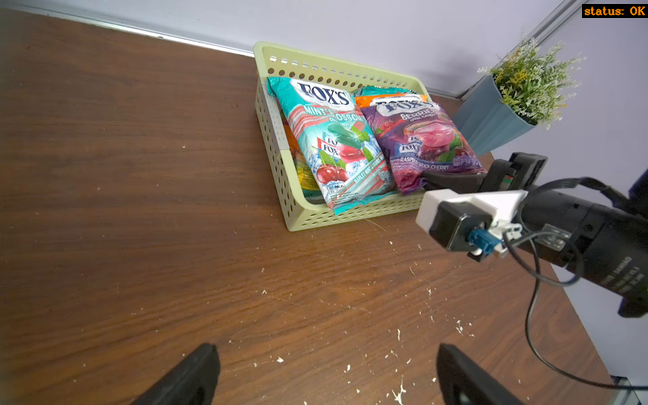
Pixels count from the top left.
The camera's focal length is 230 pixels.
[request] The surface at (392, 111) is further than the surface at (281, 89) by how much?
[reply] 61 mm
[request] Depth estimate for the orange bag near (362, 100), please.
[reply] 328 mm
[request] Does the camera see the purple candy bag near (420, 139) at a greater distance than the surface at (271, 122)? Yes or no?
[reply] yes
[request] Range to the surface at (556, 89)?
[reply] 407 mm
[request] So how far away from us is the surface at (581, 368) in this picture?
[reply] 437 mm
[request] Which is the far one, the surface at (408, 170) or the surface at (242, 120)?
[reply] the surface at (242, 120)
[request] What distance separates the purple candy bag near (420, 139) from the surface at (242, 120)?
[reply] 251 mm
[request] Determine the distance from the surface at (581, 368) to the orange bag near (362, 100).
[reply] 629 mm
